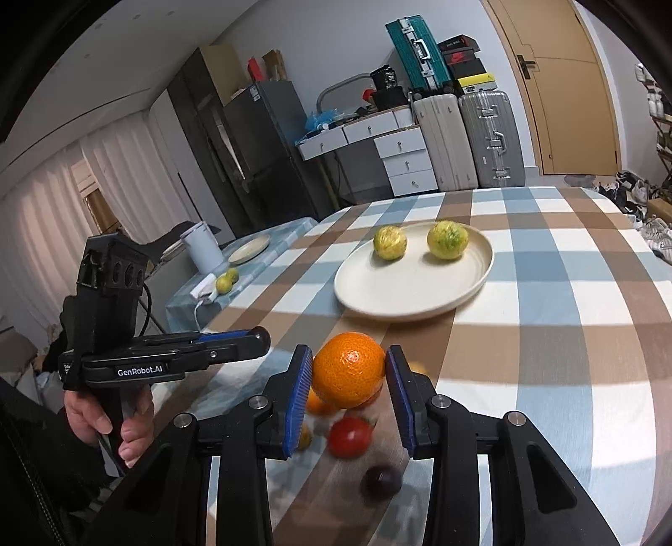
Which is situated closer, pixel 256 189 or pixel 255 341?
pixel 255 341

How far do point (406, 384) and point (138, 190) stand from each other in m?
3.774

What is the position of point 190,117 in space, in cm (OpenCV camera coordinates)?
(-176.7, -194.8, 199.9)

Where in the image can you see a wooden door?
[559, 93]

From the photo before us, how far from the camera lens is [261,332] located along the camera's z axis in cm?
19.6

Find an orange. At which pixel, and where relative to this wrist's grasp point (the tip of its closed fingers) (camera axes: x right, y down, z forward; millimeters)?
(350, 370), offset (0, -2, -19)

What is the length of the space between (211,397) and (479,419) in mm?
299

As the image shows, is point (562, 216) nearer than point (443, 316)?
No

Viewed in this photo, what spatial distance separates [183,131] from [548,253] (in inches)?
135.98

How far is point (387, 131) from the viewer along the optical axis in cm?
153.9

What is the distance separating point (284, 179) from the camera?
2.076 meters

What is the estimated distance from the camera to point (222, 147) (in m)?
2.163

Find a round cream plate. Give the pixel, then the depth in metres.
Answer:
[403,294], 0.291 metres

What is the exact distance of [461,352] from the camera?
0.660 ft

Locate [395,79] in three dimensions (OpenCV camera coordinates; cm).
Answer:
(32.3, -144.3, 130.3)

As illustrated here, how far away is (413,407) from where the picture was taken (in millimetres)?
71

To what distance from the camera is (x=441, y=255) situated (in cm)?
29.9

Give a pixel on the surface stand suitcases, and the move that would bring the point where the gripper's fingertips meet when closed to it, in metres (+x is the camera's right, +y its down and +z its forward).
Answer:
[489, 139], offset (0.896, -0.995, 1.114)

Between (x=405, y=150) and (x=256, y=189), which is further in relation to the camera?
(x=256, y=189)

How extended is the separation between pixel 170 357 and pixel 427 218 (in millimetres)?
444

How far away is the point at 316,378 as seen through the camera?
0.369 ft

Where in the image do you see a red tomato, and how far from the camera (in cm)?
(350, 437), 15.1 cm
